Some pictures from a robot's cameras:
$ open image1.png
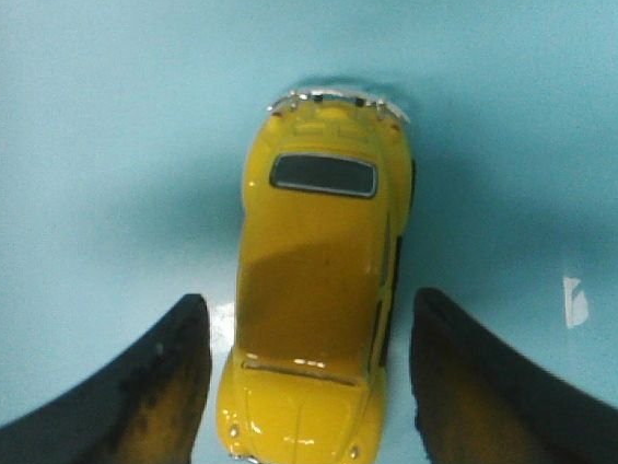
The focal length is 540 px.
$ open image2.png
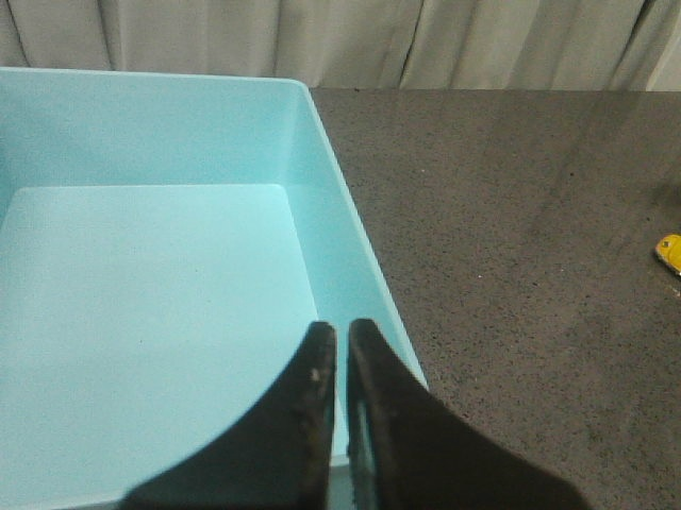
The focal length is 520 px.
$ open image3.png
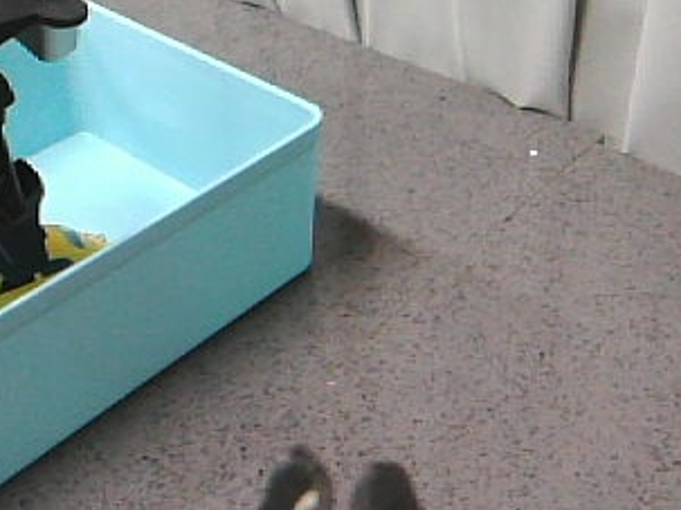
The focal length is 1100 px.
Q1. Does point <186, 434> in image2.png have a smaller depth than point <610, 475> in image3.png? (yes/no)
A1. Yes

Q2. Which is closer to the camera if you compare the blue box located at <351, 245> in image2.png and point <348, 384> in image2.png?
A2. Point <348, 384> in image2.png

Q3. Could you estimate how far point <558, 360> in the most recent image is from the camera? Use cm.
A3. 56.3cm

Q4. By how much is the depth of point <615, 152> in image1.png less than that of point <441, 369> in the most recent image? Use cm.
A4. 41.1cm

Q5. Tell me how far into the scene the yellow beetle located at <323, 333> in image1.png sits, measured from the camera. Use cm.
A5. 13.0cm

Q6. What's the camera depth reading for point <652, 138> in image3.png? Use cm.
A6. 67.4cm

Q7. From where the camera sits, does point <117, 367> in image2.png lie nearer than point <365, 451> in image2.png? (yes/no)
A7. No

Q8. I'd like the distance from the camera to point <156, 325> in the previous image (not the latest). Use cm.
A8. 34.5cm

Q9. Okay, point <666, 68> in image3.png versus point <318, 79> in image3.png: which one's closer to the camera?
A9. Point <666, 68> in image3.png

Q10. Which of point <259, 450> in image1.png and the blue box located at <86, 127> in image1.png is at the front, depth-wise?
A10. Point <259, 450> in image1.png

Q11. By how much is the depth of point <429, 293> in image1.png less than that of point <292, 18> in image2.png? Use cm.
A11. 49.1cm

